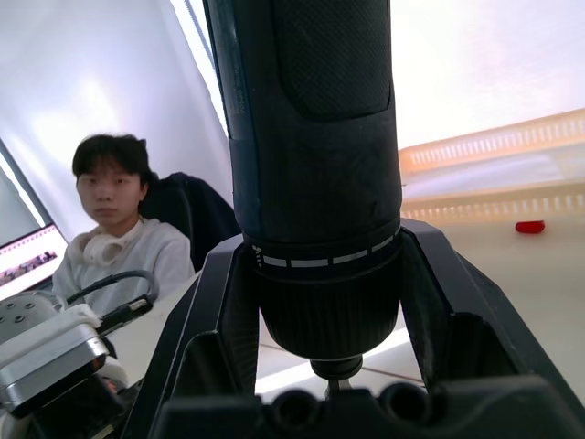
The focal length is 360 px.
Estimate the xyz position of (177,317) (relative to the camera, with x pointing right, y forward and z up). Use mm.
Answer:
(-21, 66, -19)

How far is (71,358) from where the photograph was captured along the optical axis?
0.159 metres

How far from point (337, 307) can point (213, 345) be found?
28 millimetres

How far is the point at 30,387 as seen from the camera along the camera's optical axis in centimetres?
15.1

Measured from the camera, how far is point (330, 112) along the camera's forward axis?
0.064m

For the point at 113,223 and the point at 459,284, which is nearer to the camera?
the point at 459,284

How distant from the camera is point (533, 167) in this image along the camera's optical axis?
0.493 metres

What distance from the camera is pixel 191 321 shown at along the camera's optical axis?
0.208ft

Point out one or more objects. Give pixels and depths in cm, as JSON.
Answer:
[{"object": "person", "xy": [113, 239], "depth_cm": 104.2}]

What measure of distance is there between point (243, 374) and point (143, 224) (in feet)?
3.740

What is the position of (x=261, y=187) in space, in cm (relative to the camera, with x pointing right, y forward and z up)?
(-0.6, 7.0, 0.6)

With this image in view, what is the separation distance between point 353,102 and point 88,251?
3.766ft

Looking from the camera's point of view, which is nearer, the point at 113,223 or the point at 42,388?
the point at 42,388

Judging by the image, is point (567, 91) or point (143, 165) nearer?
point (567, 91)

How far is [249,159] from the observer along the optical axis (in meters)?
0.070

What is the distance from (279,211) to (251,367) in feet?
0.109

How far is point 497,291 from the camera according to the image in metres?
0.064

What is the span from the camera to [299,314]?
79mm
